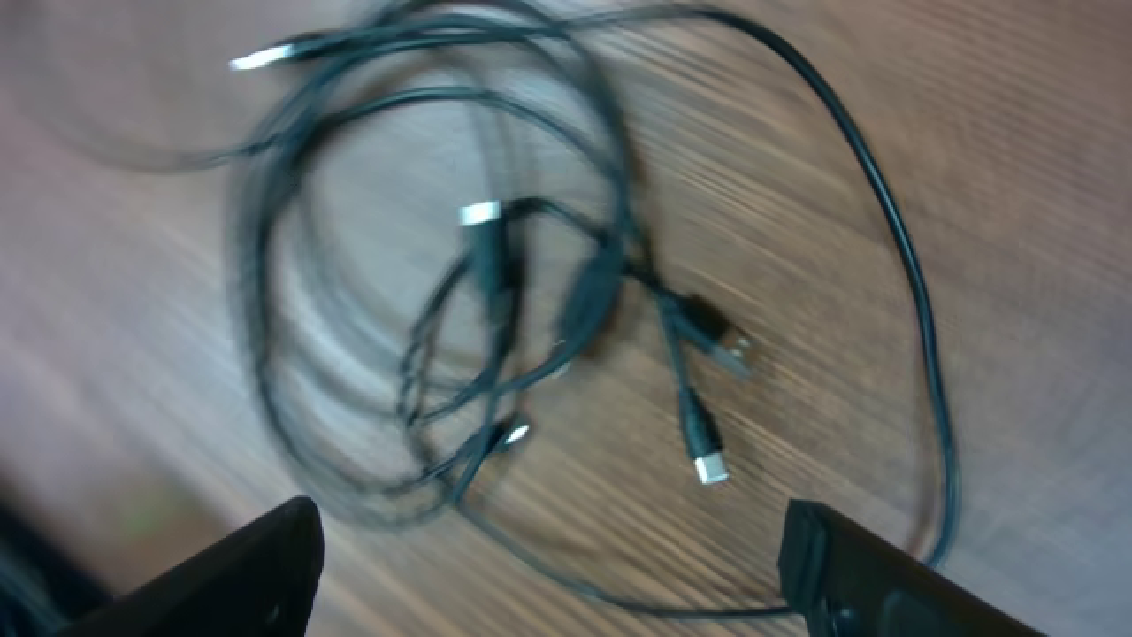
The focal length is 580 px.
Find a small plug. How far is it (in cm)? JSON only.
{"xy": [697, 422], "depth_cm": 18.4}
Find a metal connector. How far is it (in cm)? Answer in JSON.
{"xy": [710, 462], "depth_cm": 18.6}
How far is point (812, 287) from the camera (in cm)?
17.0
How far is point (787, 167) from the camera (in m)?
0.167
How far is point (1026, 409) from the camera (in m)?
0.157
